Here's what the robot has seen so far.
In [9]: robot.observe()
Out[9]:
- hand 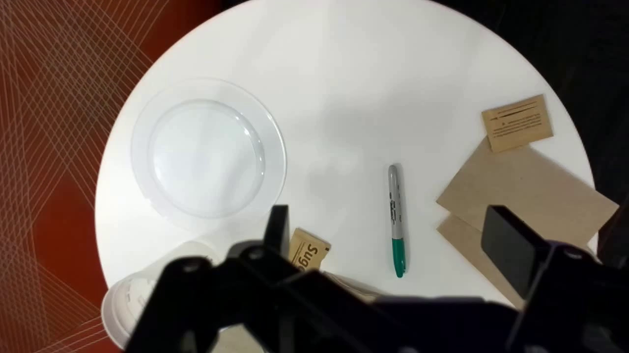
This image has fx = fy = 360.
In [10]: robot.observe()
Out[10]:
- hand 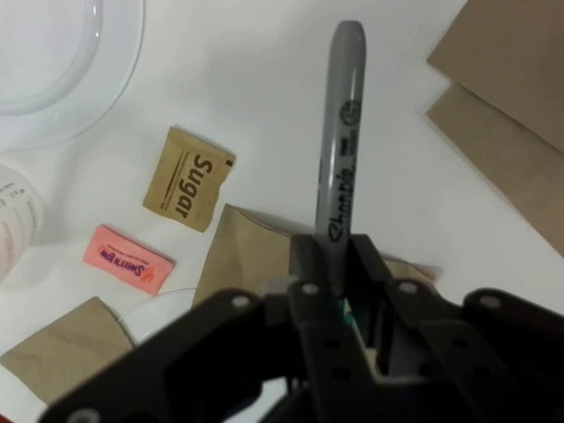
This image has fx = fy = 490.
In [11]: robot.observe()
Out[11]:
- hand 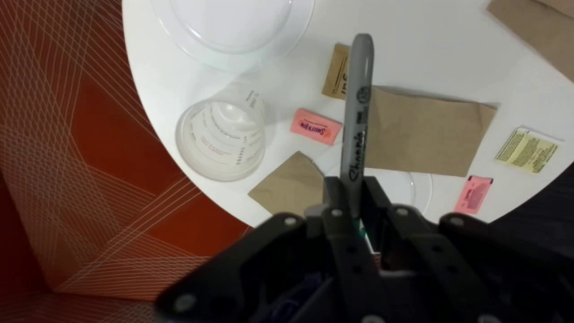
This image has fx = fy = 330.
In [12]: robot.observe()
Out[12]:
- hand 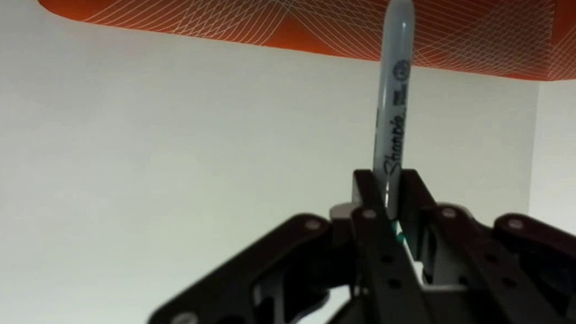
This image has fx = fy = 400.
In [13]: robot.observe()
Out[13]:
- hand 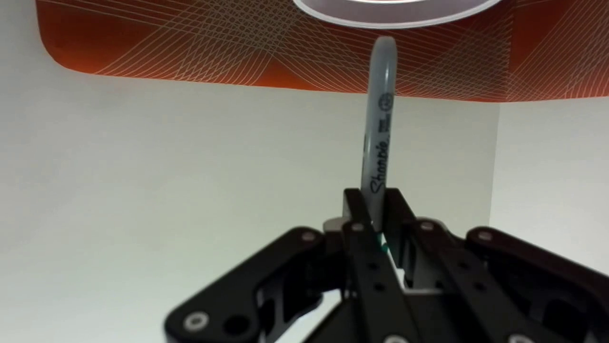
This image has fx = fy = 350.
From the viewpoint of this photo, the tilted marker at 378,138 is 15.1 cm away.
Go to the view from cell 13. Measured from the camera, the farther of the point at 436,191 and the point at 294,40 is the point at 436,191.
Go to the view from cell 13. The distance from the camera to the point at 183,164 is 92.5 cm.
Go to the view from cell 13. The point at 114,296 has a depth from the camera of 93.2 cm.
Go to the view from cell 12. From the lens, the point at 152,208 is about 93.8 cm away.
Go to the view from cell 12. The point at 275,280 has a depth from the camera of 10.2 cm.
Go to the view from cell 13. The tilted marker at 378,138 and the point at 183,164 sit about 85.3 cm from each other.
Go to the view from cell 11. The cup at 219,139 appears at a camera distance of 41.3 cm.
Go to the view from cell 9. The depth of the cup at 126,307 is 39.2 cm.
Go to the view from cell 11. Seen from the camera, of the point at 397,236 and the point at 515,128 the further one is the point at 515,128.
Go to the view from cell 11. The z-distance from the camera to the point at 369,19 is 37.4 cm.
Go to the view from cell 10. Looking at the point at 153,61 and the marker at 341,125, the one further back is the point at 153,61.
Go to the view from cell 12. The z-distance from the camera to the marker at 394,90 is 14.8 cm.
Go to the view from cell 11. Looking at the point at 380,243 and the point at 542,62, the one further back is the point at 542,62.
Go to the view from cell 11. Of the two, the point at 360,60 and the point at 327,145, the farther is the point at 327,145.
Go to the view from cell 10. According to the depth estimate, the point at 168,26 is 30.2 cm from the camera.
